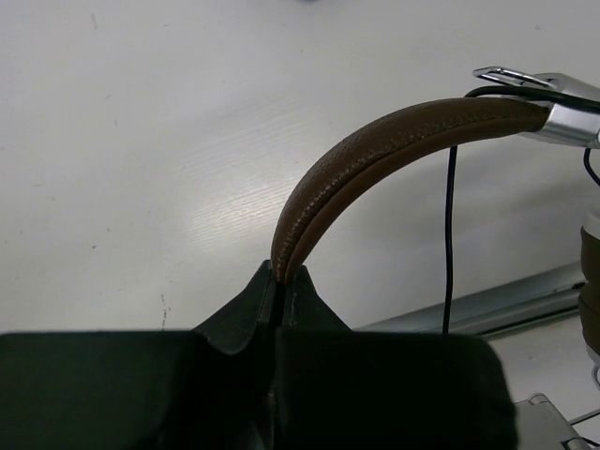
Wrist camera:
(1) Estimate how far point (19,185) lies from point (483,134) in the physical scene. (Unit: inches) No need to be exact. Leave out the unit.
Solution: 18
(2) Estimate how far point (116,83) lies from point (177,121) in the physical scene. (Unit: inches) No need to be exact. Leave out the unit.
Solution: 3
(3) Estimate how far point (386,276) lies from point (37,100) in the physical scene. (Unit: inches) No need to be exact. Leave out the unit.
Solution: 16
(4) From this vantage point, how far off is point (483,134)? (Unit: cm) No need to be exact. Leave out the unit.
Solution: 10
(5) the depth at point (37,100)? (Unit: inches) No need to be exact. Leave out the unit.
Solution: 15
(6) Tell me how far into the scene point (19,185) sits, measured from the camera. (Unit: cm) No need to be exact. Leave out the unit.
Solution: 39
